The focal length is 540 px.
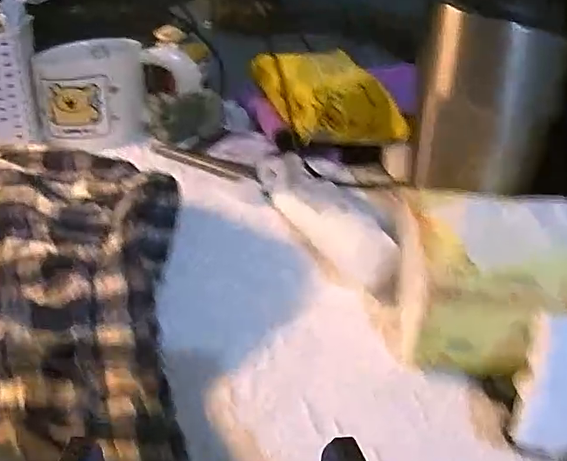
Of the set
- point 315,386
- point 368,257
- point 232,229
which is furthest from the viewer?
point 232,229

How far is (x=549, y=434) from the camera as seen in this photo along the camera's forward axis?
189 mm

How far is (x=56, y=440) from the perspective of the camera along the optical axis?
0.546ft

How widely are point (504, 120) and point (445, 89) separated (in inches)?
1.43

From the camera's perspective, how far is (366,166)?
419 millimetres

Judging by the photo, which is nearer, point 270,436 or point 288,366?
point 270,436

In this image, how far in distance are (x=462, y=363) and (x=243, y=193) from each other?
19.2 cm

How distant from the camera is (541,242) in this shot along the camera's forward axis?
0.229 m

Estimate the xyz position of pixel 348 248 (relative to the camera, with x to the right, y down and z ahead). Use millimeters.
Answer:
(34, 9, 280)

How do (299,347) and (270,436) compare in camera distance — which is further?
(299,347)

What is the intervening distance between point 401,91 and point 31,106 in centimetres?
33.2

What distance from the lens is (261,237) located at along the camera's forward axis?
1.064 ft

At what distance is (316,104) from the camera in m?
0.388

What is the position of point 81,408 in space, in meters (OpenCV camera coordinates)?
(-0.074, 0.065, 0.180)

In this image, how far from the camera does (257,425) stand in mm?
210

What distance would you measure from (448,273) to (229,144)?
24.4 cm

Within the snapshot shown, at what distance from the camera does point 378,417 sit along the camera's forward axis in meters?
0.216

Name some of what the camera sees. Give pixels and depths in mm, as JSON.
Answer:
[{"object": "bear mug", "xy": [90, 89], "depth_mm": 402}, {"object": "steel tumbler", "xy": [486, 93], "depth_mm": 265}]
